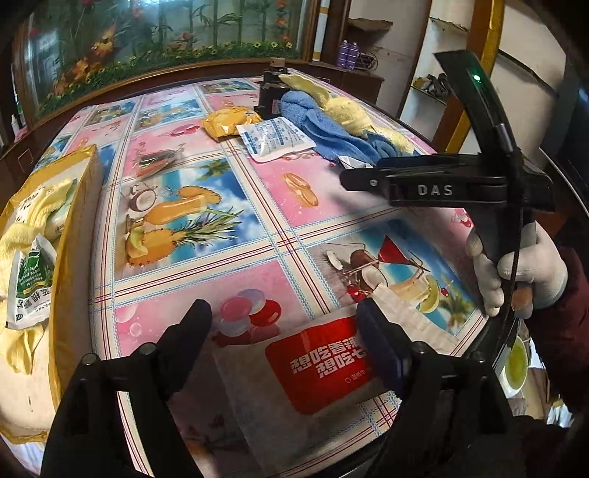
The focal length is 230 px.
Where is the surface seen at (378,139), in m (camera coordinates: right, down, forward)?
(0.117, -0.127, 0.243)

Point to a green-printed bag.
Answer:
[29, 283]

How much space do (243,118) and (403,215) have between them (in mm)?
228

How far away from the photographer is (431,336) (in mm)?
113

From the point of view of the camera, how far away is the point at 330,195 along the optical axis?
0.716 ft

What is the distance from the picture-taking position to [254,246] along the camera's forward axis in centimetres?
16.9

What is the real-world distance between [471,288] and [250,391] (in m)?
0.212

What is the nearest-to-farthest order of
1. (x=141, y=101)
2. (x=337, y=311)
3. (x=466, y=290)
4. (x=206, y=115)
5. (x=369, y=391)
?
(x=369, y=391) < (x=337, y=311) < (x=466, y=290) < (x=206, y=115) < (x=141, y=101)

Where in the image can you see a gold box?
(73, 257)

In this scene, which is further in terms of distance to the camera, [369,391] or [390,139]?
[390,139]

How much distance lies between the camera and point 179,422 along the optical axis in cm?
8.7

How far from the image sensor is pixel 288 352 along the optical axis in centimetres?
11.3

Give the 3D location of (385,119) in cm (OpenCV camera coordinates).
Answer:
(20.2, -24.0, 36.7)

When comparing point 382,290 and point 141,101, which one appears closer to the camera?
point 382,290

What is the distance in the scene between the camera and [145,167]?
19.8 centimetres

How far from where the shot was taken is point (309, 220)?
7.56 inches

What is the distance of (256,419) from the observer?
92 mm

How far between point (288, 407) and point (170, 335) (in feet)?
0.229

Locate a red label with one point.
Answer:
(316, 371)

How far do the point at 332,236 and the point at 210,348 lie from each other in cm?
12.5
